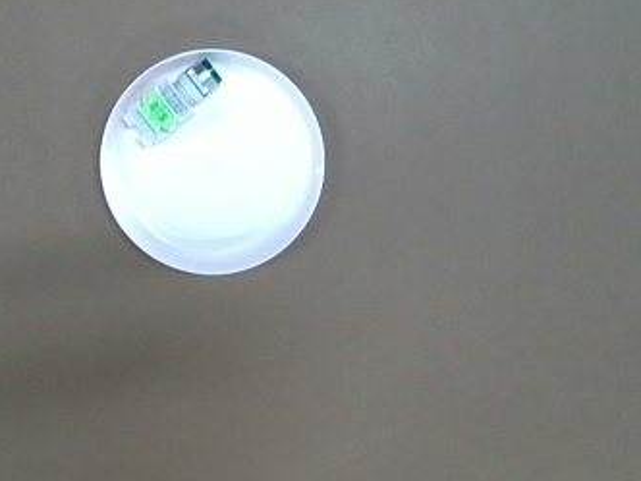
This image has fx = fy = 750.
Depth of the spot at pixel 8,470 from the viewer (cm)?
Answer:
64 centimeters
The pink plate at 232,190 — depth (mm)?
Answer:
628 millimeters
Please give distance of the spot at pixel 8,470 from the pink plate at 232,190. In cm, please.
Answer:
32 centimeters
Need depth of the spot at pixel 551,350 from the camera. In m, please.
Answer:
0.68 meters
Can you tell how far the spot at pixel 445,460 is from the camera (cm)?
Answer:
69 centimeters
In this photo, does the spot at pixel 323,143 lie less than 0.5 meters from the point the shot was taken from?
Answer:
No
